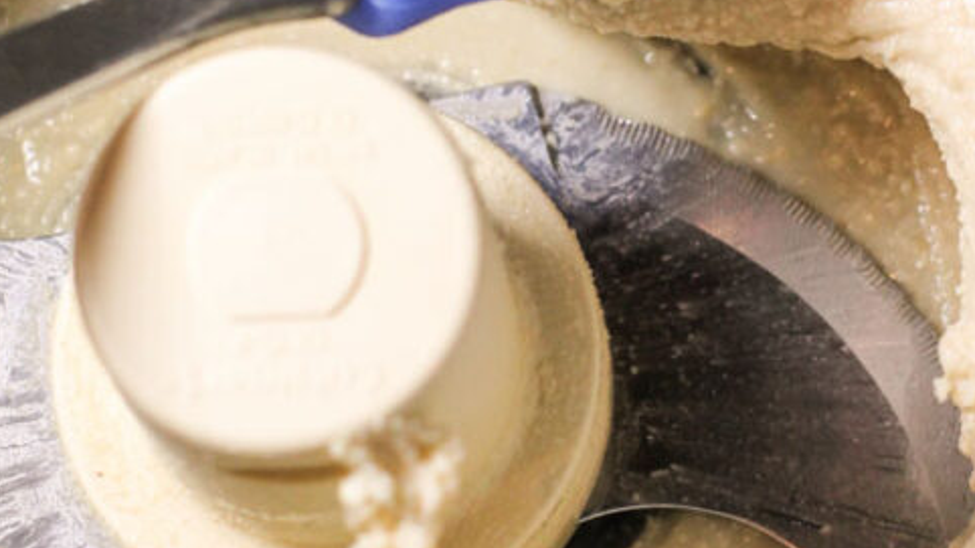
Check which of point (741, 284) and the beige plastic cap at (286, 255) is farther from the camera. point (741, 284)
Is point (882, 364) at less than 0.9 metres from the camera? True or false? true
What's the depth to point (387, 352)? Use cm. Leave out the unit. 33.0
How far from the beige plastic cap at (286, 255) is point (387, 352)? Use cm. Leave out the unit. 1.6
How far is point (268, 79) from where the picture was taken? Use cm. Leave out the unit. 33.7
